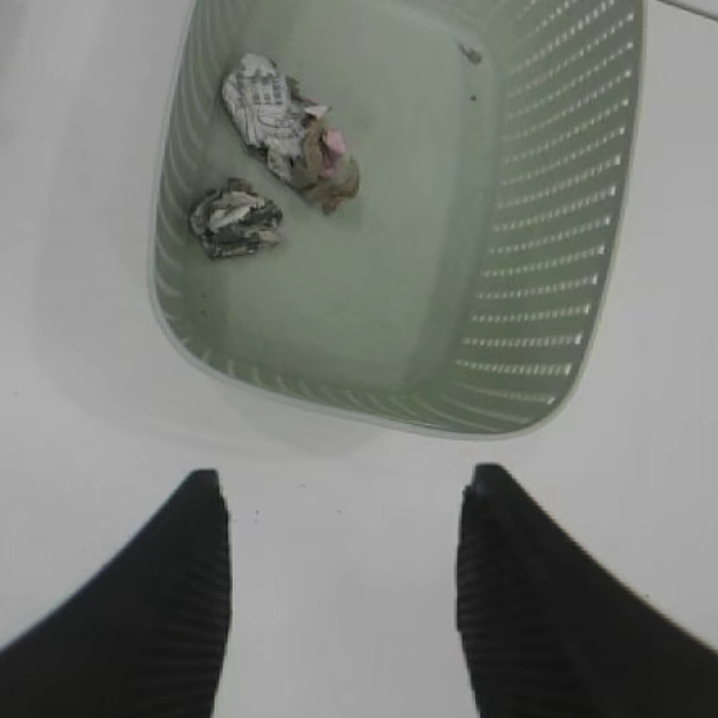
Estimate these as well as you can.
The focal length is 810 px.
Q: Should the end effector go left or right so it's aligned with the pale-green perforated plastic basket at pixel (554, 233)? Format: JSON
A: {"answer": "right"}
